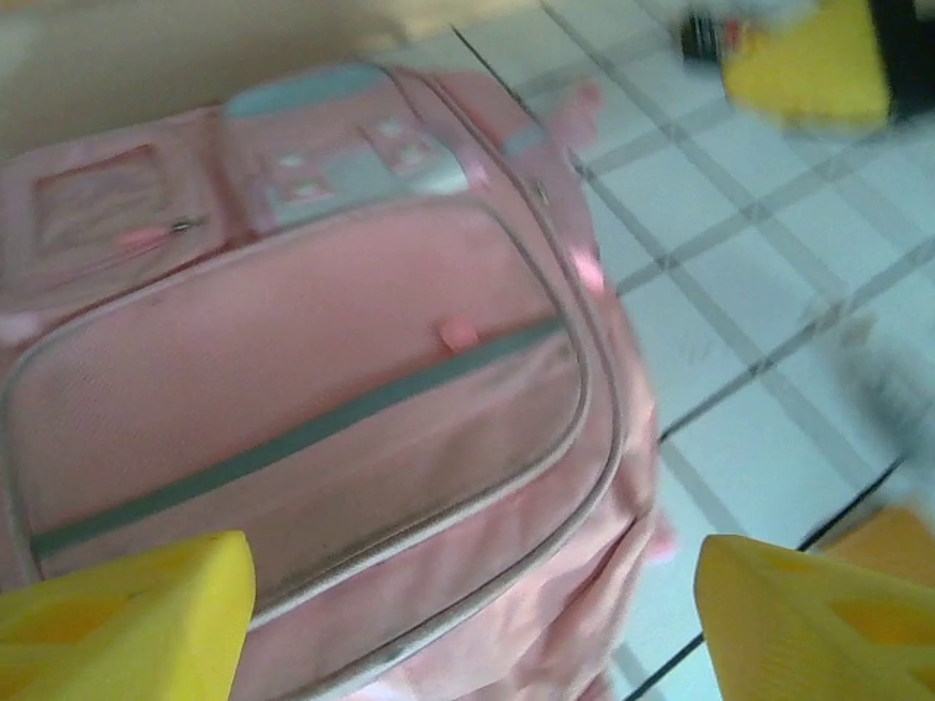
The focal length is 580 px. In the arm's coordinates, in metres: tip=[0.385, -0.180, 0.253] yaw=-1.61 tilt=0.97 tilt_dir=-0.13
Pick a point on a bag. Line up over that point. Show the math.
Bag: pixel (310, 317)
Where the gripper would land: (425, 620)
Offset right in the image ≈ -0.053 m
Offset up in the image ≈ 0.115 m
Image right, in the arm's axes = (cos(yaw), sin(yaw)) = (cos(-1.61), sin(-1.61)) = (-0.039, -0.999)
Image up, in the arm's axes = (-sin(yaw), cos(yaw)) = (0.999, -0.039)
Move = offset right · image right + offset up · image up = -0.053 · (-0.039, -0.999) + 0.115 · (0.999, -0.039) = (0.117, 0.048) m
Target = tip + move = (0.385, -0.180) + (0.117, 0.048) = (0.502, -0.132) m
Distance to move = √(0.117² + 0.048²) = 0.126 m
Lined up before moving (within 0.02 m)? 0.126 ≥ 0.02, so no
